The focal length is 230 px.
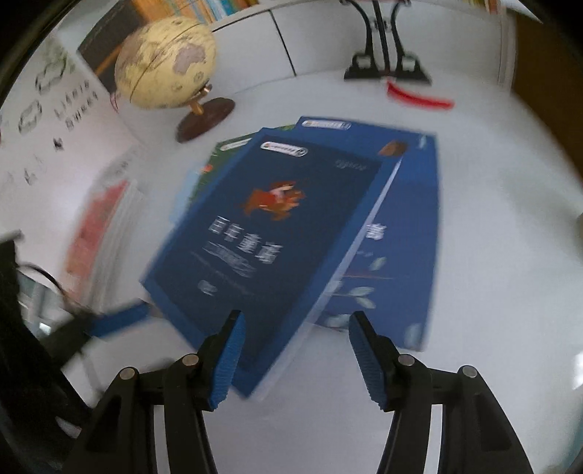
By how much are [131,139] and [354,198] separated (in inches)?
28.65

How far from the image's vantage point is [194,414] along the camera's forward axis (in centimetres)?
4.6

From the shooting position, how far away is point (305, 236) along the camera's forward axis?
0.535 feet

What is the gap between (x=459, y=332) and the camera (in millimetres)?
113

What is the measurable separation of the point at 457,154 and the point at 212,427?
0.350 m

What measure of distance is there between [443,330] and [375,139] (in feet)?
0.620

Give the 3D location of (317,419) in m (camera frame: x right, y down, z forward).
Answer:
(0.017, 0.121, 0.115)

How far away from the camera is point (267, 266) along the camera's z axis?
15.9 centimetres

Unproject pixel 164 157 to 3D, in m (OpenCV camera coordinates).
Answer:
(-0.250, -0.163, 0.379)

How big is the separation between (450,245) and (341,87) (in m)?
0.309

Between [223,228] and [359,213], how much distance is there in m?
0.111

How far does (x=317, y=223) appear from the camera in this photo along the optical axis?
0.166 m

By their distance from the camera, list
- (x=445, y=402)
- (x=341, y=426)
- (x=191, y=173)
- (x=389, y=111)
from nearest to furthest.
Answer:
(x=445, y=402) → (x=341, y=426) → (x=389, y=111) → (x=191, y=173)

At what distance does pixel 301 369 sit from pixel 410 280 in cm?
9.6

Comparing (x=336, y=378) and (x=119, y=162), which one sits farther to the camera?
(x=119, y=162)

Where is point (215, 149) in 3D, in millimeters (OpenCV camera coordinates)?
(-106, -123, 286)

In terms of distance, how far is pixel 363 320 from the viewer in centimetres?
10.2

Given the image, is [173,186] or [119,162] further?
[119,162]

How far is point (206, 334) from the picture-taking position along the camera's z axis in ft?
0.476

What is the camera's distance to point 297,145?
0.715ft

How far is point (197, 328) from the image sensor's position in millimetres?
149

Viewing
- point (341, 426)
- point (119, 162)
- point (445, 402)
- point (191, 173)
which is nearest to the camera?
point (445, 402)

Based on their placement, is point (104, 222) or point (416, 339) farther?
point (104, 222)
